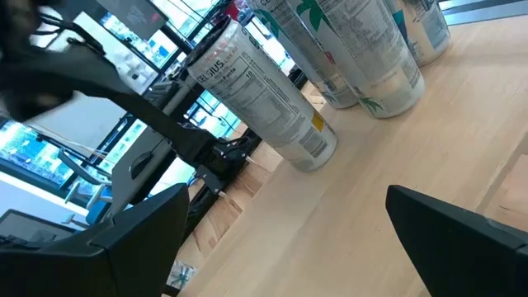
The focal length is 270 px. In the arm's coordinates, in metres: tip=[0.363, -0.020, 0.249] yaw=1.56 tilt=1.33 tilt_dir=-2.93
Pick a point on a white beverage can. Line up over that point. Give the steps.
White beverage can: pixel (351, 25)
Where the gripper would land: (408, 284)
Error right in the image ≈ 0.057 m (measured in the arm's xy plane; from this camera angle, the point appears left of the landing spot)
Error up in the image ≈ 0.128 m
Image right, in the arm's axes = (cos(yaw), sin(yaw)) = (cos(1.56), sin(1.56)) = (0.011, 1.000)
Image up, in the arm's axes = (-sin(yaw), cos(yaw)) = (-1.000, 0.011)
Move = error right * image right + error up * image up = 0.057 * (0.011, 1.000) + 0.128 * (-1.000, 0.011) = (-0.127, 0.058) m
Target = tip + move = (0.363, -0.020) + (-0.127, 0.058) = (0.236, 0.038) m
Length of the move = sqrt((-0.127)^2 + 0.058^2) = 0.140 m
Lined up to begin with (within 0.02 m)? 0.140 >= 0.02, so no
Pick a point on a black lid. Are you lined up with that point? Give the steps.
Black lid: pixel (211, 37)
Where the gripper would land: (408, 284)
Error right in the image ≈ -0.026 m
Error up in the image ≈ 0.139 m
Image right, in the arm's axes = (cos(yaw), sin(yaw)) = (cos(1.56), sin(1.56)) = (0.011, 1.000)
Image up, in the arm's axes = (-sin(yaw), cos(yaw)) = (-1.000, 0.011)
Move = error right * image right + error up * image up = -0.026 * (0.011, 1.000) + 0.139 * (-1.000, 0.011) = (-0.139, -0.024) m
Target = tip + move = (0.363, -0.020) + (-0.139, -0.024) = (0.224, -0.044) m
Length of the move = sqrt((-0.139)^2 + (-0.024)^2) = 0.141 m
Lined up (within 0.02 m)? 0.141 >= 0.02, so no
